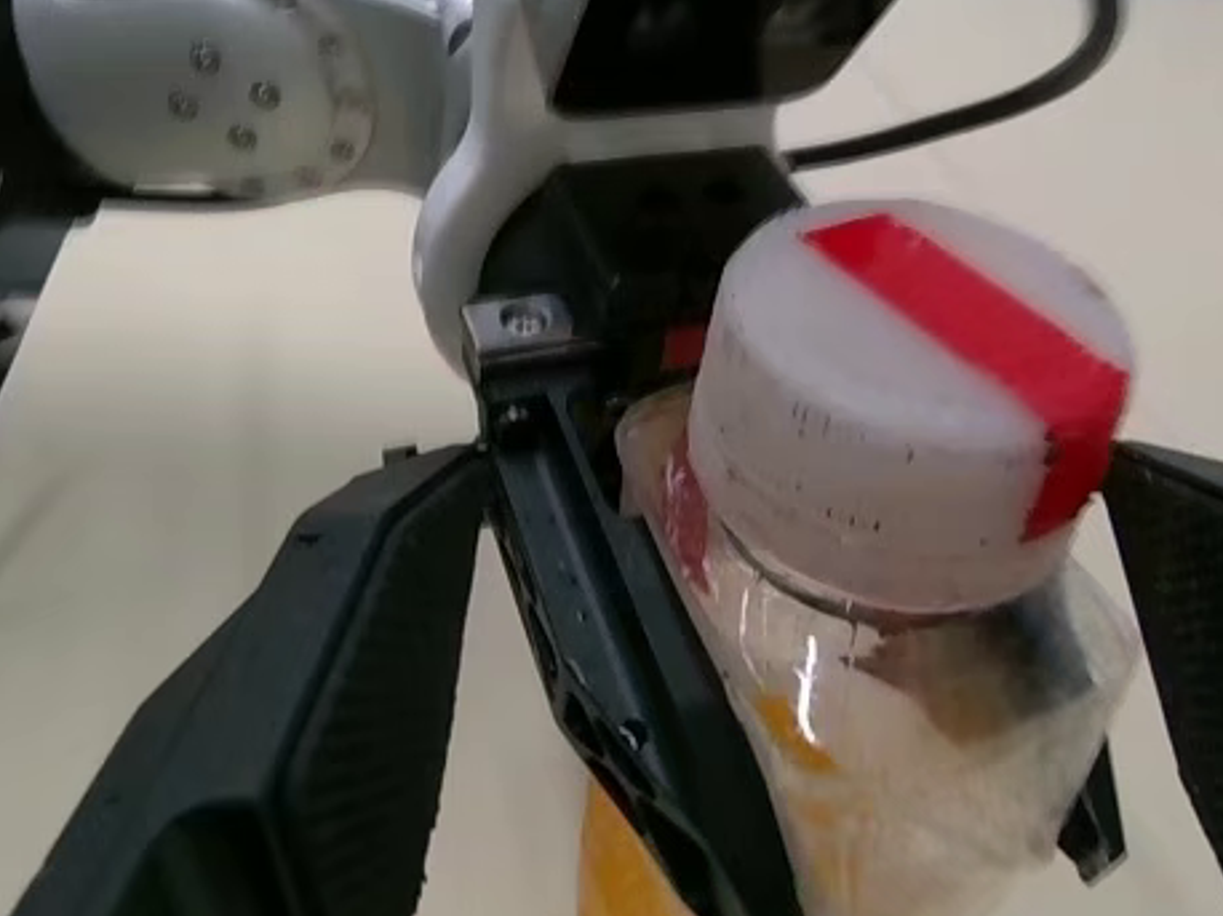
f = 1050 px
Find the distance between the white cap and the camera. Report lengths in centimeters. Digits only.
8.7

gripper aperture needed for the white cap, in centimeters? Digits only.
3.7

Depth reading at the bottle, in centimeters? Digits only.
8.6

